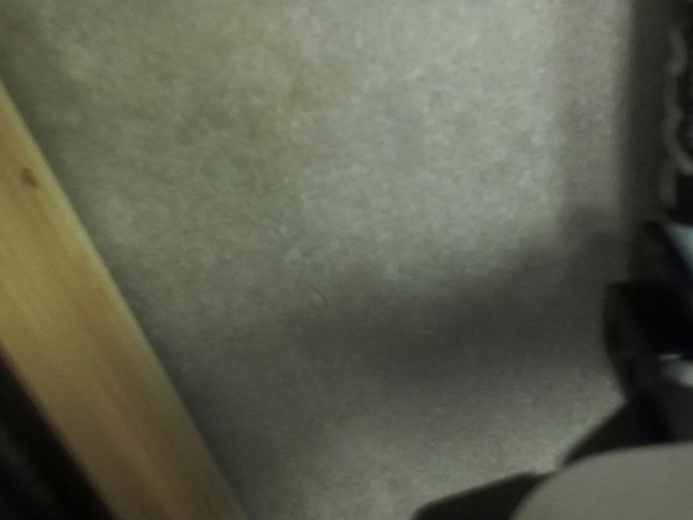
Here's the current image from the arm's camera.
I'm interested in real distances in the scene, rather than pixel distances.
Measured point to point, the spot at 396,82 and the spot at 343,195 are 2.6 centimetres apart.
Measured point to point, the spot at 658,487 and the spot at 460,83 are 9.6 centimetres apart.
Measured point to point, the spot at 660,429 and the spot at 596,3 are 8.2 centimetres apart.
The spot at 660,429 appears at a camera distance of 10.6 centimetres.
